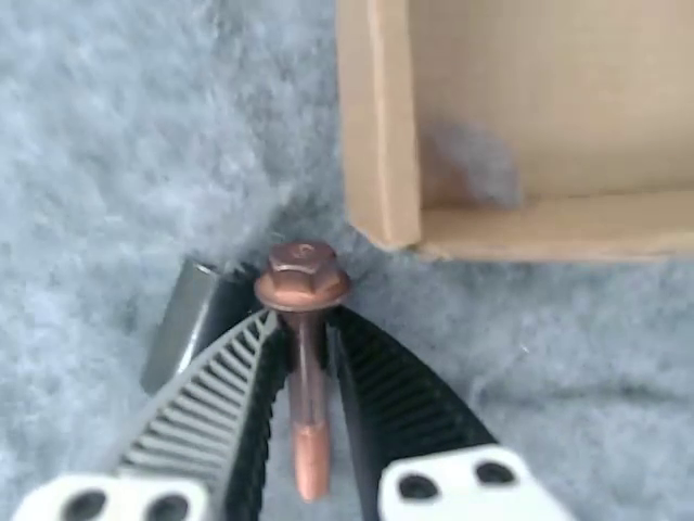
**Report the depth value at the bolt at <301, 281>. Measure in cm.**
Roughly 10.5 cm from the viewpoint.

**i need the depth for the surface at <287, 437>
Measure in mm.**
It's about 132 mm away.

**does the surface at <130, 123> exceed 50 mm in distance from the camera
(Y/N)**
Y

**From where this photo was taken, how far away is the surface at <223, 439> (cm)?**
Estimated at 8.3 cm.

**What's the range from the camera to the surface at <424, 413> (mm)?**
Depth: 90 mm.

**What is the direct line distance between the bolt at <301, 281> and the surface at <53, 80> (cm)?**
About 7.1 cm.

